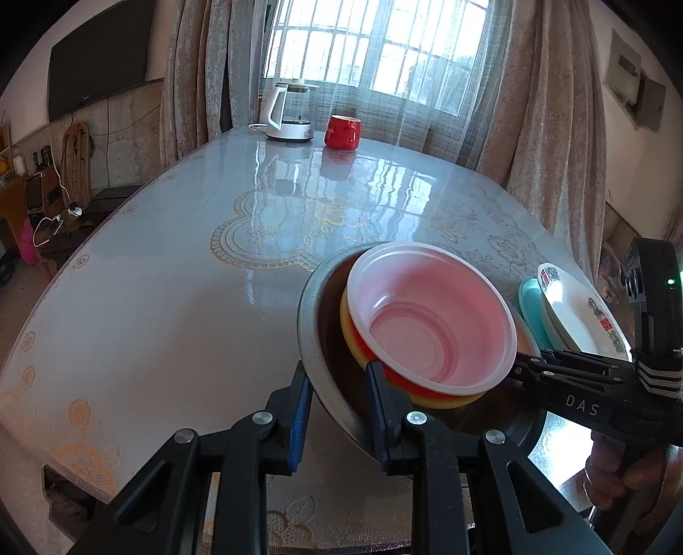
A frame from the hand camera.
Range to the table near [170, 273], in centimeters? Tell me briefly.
The depth of the table near [170, 273] is 21.0cm.
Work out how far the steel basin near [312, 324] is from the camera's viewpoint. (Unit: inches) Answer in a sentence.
The range from the camera to the steel basin near [312, 324] is 5.2in.
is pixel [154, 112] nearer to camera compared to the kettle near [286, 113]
no
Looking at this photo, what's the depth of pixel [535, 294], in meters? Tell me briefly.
Along the camera's viewing axis, pixel [535, 294] is 0.282m out.
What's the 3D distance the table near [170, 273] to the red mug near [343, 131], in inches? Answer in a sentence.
The estimated distance from the red mug near [343, 131] to the table near [170, 273] is 21.3in.
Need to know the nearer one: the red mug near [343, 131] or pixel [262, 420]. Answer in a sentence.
In the depth comparison of the red mug near [343, 131] and pixel [262, 420], the closer one is pixel [262, 420].
